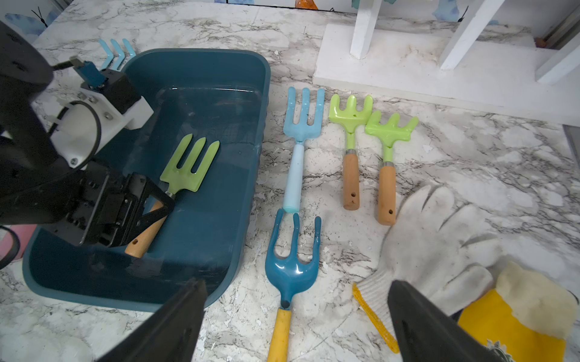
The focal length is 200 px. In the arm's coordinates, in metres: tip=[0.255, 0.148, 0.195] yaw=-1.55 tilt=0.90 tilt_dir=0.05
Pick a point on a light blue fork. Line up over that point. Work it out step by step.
Light blue fork: pixel (302, 125)
Where the gripper would land: (297, 286)
Error right in the image ≈ 0.012 m
Error up in the image ≈ 0.232 m
Image right, in the arm's axes = (cos(yaw), sin(yaw)) = (cos(-1.55), sin(-1.55)) = (0.021, -1.000)
Image up, in the arm's axes = (-sin(yaw), cos(yaw)) = (1.000, 0.021)
Move = error right · image right + error up · image up = 0.012 · (0.021, -1.000) + 0.232 · (1.000, 0.021) = (0.232, -0.007) m
Target = tip + move = (0.255, 0.148) + (0.232, -0.007) = (0.487, 0.141) m
Length of the move = √(0.232² + (-0.007)²) = 0.232 m
Already lined up (within 0.02 m)? 0.232 ≥ 0.02, so no
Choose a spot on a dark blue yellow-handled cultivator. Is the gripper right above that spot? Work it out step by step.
Dark blue yellow-handled cultivator: pixel (290, 269)
Where the gripper would land: (297, 286)
Error right in the image ≈ -0.009 m
Error up in the image ≈ 0.019 m
Image right, in the arm's axes = (cos(yaw), sin(yaw)) = (cos(-1.55), sin(-1.55)) = (0.021, -1.000)
Image up, in the arm's axes = (-sin(yaw), cos(yaw)) = (1.000, 0.021)
Move = error right · image right + error up · image up = -0.009 · (0.021, -1.000) + 0.019 · (1.000, 0.021) = (0.019, 0.009) m
Target = tip + move = (0.255, 0.148) + (0.019, 0.009) = (0.274, 0.157) m
Length of the move = √(0.019² + 0.009²) = 0.021 m
Lined up (within 0.02 m)? 0.021 ≥ 0.02, so no
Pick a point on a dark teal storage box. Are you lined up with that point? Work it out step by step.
Dark teal storage box: pixel (204, 219)
Where the gripper would land: (297, 286)
Error right in the image ≈ -0.135 m
Error up in the image ≈ 0.082 m
Image right, in the arm's axes = (cos(yaw), sin(yaw)) = (cos(-1.55), sin(-1.55)) = (0.021, -1.000)
Image up, in the arm's axes = (-sin(yaw), cos(yaw)) = (1.000, 0.021)
Move = error right · image right + error up · image up = -0.135 · (0.021, -1.000) + 0.082 · (1.000, 0.021) = (0.079, 0.137) m
Target = tip + move = (0.255, 0.148) + (0.079, 0.137) = (0.334, 0.285) m
Length of the move = √(0.079² + 0.137²) = 0.158 m
Lined up (within 0.02 m)? 0.158 ≥ 0.02, so no
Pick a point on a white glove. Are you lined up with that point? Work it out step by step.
White glove: pixel (440, 245)
Where the gripper would land: (297, 286)
Error right in the image ≈ 0.187 m
Error up in the image ≈ 0.047 m
Image right, in the arm's axes = (cos(yaw), sin(yaw)) = (cos(-1.55), sin(-1.55)) = (0.021, -1.000)
Image up, in the arm's axes = (-sin(yaw), cos(yaw)) = (1.000, 0.021)
Move = error right · image right + error up · image up = 0.187 · (0.021, -1.000) + 0.047 · (1.000, 0.021) = (0.051, -0.186) m
Target = tip + move = (0.255, 0.148) + (0.051, -0.186) = (0.306, -0.038) m
Length of the move = √(0.051² + (-0.186)²) = 0.193 m
Lined up (within 0.02 m)? 0.193 ≥ 0.02, so no
